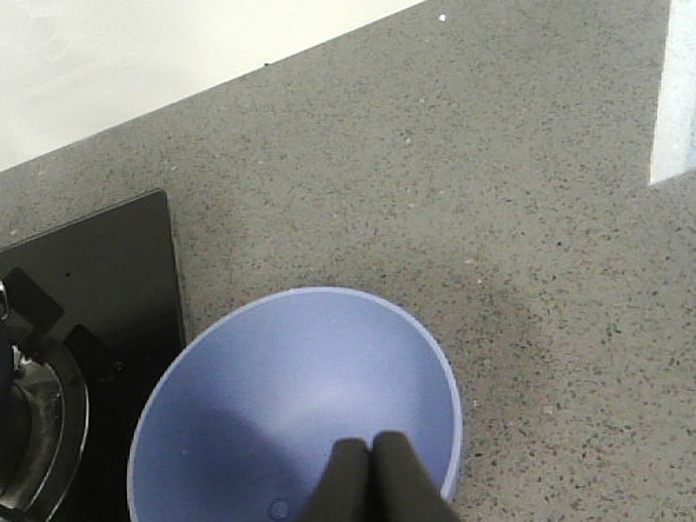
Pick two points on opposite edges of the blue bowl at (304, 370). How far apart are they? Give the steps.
Real size: about 14.9 cm
Edge pixels: (129, 507), (444, 355)
Size in the image = sqrt((444 - 129)^2 + (507 - 355)^2) = 350 px
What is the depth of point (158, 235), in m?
0.484
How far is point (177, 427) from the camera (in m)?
0.328
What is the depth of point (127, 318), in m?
0.447
